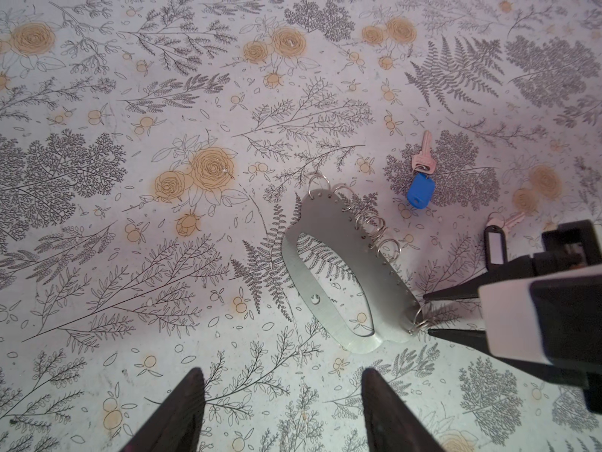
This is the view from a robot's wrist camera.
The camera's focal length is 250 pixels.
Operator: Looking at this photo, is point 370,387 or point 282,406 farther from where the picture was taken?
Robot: I think point 282,406.
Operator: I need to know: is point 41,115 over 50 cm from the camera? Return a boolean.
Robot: False
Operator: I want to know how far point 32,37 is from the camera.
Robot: Depth: 24.4 cm.
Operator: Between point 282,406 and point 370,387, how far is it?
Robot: Looks like 14.5 cm.
